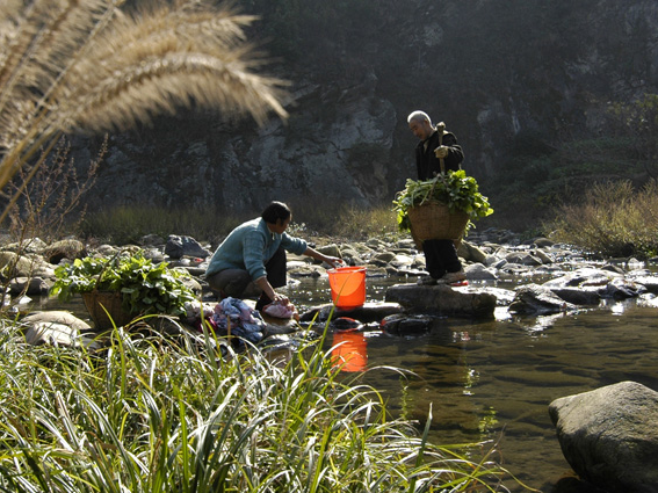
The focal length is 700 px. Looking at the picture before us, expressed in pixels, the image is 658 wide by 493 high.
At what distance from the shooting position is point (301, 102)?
3089cm

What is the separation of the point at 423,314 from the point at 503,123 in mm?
26426

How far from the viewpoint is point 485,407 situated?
13.5ft

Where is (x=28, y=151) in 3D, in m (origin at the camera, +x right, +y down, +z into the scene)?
(-0.62, -0.20, 1.45)

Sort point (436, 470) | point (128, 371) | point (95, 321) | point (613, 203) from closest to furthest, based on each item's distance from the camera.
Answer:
point (436, 470) → point (128, 371) → point (95, 321) → point (613, 203)

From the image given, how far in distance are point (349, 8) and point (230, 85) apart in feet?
110

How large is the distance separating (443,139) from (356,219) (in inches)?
544

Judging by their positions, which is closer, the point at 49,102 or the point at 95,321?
the point at 49,102

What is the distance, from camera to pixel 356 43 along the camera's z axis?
108 ft

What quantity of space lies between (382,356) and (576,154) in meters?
22.8

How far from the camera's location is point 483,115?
3274 centimetres

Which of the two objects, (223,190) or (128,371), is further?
(223,190)

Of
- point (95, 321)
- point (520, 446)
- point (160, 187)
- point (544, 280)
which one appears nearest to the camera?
point (520, 446)

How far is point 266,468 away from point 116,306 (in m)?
4.22

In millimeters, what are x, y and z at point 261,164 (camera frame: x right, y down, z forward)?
(-2846, -3484, 29599)

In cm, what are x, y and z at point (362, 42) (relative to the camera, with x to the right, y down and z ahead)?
(160, -971, 3328)

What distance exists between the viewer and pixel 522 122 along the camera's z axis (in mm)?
32548

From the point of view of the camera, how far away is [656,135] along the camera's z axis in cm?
2450

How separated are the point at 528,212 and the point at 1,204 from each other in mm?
19484

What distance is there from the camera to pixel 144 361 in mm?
2960

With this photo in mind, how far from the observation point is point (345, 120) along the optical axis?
3078 centimetres

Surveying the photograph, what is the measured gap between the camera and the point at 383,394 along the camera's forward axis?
4.42 metres

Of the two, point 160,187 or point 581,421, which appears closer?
point 581,421
